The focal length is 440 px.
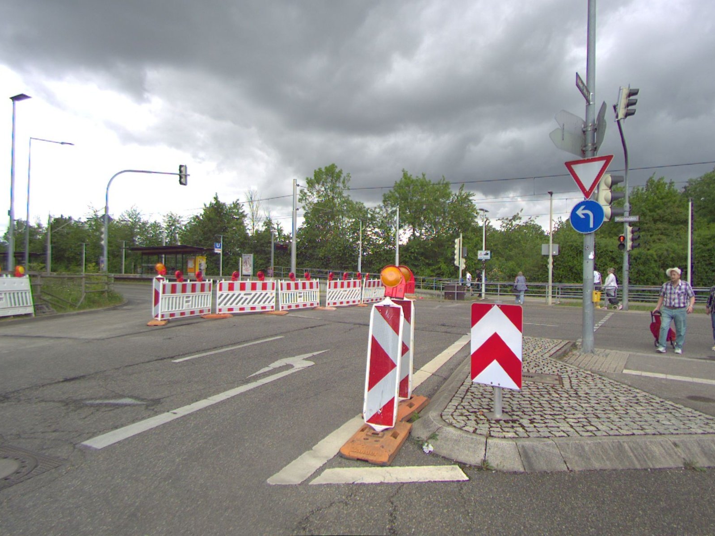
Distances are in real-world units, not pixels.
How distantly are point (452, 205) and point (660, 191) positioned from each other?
29.0 metres

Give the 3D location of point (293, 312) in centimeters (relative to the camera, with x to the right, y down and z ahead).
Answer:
(-204, 135, 1394)

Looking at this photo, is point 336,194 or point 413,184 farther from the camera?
point 336,194

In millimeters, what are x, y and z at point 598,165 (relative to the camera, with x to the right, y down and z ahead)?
(4362, -1782, 8140)

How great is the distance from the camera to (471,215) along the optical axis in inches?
1735

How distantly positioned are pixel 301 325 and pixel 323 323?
21.9 inches

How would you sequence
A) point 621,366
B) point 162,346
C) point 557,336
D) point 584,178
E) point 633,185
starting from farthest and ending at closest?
point 633,185 → point 557,336 → point 584,178 → point 162,346 → point 621,366

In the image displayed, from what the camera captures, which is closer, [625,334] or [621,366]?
[621,366]

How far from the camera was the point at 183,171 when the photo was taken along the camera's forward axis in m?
22.3

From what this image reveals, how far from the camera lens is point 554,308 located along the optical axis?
1636cm

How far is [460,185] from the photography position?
4677cm

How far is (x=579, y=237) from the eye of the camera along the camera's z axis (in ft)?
109

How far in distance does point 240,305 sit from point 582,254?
2800cm

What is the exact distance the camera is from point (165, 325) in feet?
33.5

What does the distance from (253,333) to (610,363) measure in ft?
22.0

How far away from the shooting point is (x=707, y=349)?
28.4 feet

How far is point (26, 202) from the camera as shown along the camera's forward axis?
23.2m

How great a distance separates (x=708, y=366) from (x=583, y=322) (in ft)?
18.4

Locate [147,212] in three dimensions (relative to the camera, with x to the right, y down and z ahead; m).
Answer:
(-35.08, -8.88, 72.25)

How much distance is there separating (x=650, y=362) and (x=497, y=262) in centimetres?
3252

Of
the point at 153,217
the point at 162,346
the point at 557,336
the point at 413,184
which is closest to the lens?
the point at 162,346

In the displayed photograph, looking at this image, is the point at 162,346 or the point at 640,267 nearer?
the point at 162,346

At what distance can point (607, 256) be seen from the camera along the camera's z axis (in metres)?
32.7
